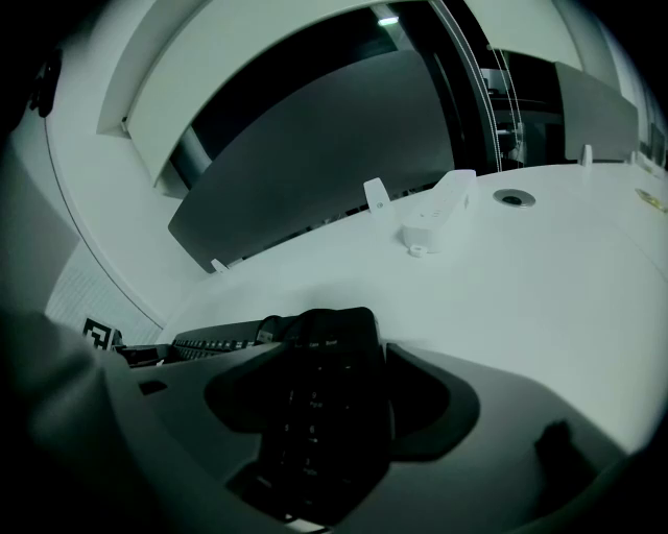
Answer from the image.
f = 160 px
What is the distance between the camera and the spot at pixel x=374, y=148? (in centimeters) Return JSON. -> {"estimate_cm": 22.4}
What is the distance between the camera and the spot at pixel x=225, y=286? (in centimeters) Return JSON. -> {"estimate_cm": 36.9}
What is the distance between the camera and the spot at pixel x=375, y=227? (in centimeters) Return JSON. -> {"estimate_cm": 24.4}
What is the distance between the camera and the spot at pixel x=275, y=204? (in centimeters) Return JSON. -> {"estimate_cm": 31.5}
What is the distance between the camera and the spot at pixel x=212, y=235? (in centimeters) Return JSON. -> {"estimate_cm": 38.8}
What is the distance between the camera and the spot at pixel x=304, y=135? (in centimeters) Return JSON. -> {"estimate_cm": 21.9}
